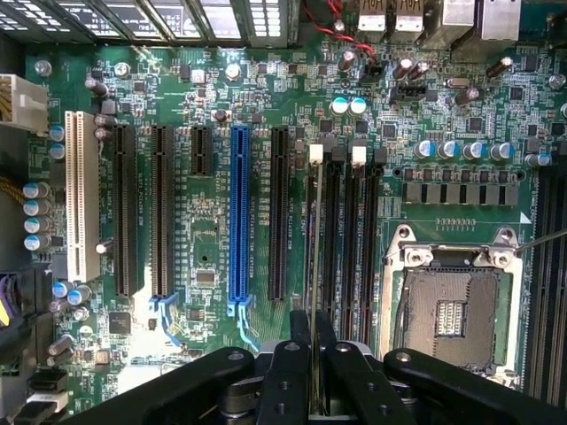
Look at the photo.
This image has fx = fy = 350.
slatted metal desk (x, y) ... no slatted metal desk in view
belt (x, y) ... not in the image
